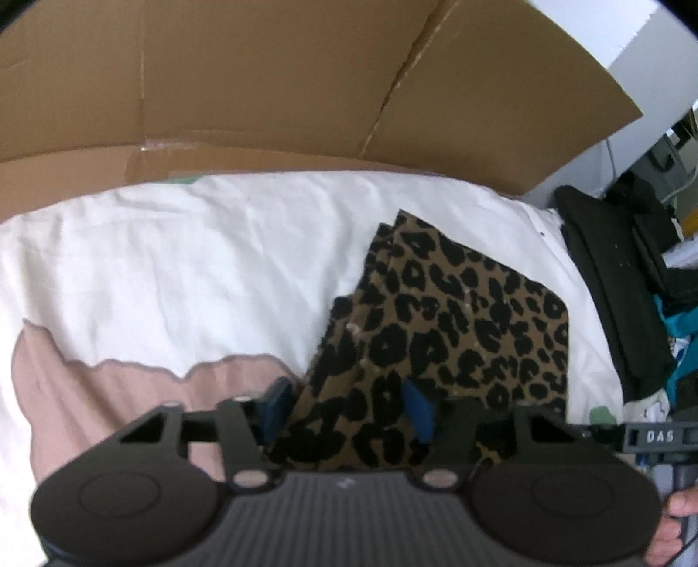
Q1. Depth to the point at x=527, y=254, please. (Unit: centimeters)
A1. about 29.6 centimeters

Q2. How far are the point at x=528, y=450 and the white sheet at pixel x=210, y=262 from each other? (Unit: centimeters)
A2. about 19.6 centimeters

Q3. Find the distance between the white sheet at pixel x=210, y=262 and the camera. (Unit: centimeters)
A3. about 19.4 centimeters

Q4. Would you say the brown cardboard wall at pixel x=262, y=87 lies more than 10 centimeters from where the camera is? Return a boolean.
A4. true

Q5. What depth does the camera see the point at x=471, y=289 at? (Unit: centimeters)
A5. about 22.2 centimeters

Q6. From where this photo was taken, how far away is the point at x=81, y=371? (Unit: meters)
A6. about 0.127 meters

